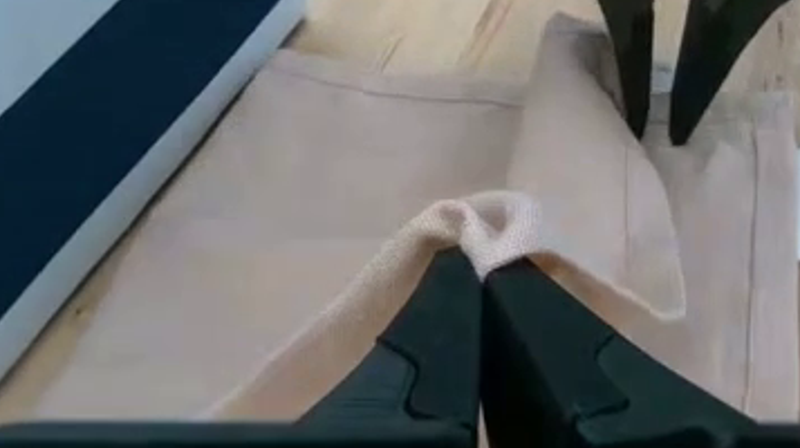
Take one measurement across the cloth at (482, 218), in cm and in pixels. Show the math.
Real size ≈ 25.0 cm
Edges: (146, 218), (794, 218)
Size in the image = 794 - 146 = 648 px
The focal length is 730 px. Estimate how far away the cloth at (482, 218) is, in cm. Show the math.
Depth = focal length * real size / size in the image = 730 * 25.0 / 648 = 28.2 cm
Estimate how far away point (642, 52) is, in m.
0.235
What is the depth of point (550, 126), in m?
0.243
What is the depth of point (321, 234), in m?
0.283
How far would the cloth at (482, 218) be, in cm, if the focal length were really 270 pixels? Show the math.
Depth = focal length * real size / size in the image = 270 * 25.0 / 648 = 10.4 cm
